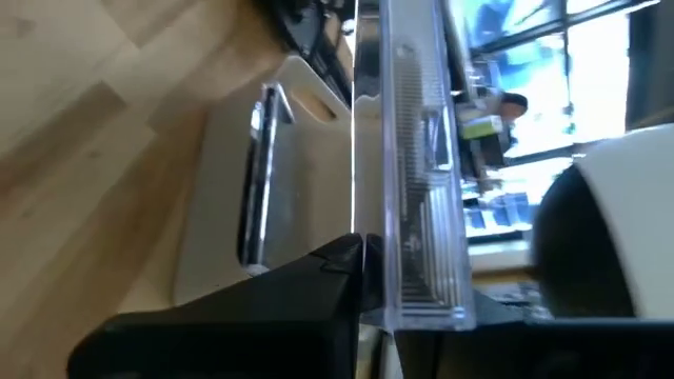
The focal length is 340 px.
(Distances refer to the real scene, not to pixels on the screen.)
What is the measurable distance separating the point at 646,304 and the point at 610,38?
126.05 inches

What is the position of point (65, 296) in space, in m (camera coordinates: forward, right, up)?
(0.162, -0.132, -0.052)

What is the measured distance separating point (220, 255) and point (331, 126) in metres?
0.148

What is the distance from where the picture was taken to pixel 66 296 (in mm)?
163

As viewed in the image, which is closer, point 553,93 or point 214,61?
point 214,61

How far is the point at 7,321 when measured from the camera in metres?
0.144

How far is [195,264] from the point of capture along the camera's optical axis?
7.99 inches

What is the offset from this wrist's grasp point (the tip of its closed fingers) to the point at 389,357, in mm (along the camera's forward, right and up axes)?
(314, 50, -191)

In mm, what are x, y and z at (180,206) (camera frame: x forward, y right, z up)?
(227, -107, -12)

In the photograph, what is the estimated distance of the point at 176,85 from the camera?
0.241 meters

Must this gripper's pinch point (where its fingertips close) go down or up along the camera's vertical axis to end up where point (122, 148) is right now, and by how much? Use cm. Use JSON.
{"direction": "up", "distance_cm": 4.2}

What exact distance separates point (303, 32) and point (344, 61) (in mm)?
96

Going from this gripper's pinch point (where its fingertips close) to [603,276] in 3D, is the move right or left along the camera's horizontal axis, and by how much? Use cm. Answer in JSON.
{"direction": "right", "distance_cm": 16.5}

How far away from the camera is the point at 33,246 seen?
15.5 centimetres

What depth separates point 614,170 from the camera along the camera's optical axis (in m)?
0.234

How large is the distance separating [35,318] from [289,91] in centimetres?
18.4

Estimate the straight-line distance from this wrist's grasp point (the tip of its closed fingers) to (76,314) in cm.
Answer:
15.7

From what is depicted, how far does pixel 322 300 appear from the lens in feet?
0.206

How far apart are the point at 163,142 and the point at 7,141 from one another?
79 mm

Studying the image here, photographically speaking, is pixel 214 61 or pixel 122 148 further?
pixel 214 61

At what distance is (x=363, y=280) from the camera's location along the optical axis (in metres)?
0.089

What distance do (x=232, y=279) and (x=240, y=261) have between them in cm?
1.1

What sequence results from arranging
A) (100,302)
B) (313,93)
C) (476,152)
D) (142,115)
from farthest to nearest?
(476,152)
(313,93)
(142,115)
(100,302)

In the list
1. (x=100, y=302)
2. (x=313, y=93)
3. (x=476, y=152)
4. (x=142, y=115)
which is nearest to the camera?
(x=100, y=302)

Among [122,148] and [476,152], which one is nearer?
[122,148]

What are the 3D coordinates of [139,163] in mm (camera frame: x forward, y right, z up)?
(207, -123, 16)

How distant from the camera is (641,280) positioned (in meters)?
0.203
